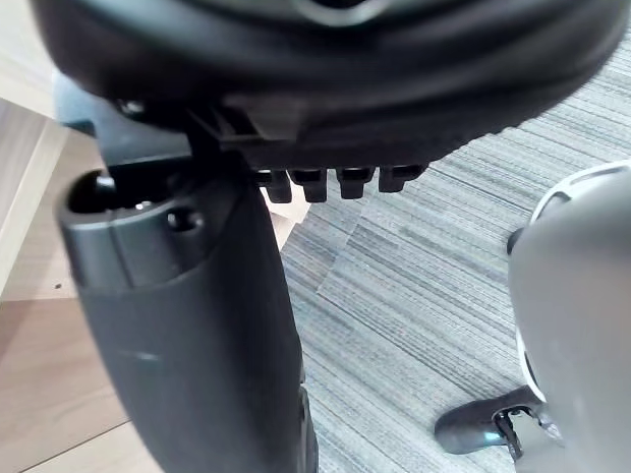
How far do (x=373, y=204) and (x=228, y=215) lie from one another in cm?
57.9

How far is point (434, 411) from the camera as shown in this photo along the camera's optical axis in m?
0.549

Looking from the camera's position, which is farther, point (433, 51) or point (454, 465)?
point (454, 465)

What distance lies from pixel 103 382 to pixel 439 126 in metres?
0.680

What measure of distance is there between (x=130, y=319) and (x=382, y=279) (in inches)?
22.57

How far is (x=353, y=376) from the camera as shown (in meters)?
0.599

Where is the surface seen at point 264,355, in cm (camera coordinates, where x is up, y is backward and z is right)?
(-2.8, -7.1, -1.2)

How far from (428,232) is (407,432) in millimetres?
372

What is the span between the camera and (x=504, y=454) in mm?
509

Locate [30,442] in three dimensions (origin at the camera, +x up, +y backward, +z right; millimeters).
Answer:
(-272, -394, -376)

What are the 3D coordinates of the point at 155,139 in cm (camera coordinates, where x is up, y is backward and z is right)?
(1.7, -5.5, -2.8)

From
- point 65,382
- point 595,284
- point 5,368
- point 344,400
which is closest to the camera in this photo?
point 595,284

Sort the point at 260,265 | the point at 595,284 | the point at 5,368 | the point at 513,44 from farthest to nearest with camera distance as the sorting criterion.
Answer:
the point at 5,368, the point at 595,284, the point at 260,265, the point at 513,44

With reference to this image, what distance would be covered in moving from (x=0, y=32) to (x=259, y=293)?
1.095 ft

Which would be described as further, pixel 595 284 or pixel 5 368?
pixel 5 368

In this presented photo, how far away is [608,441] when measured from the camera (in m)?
0.146

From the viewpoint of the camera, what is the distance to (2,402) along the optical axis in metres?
0.412

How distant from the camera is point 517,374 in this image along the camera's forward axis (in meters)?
0.514

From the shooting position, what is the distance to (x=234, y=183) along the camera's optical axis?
6.4cm

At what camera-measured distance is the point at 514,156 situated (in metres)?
0.550

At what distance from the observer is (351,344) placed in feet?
1.993

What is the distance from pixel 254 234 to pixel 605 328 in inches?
7.13

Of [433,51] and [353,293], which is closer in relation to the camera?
[433,51]
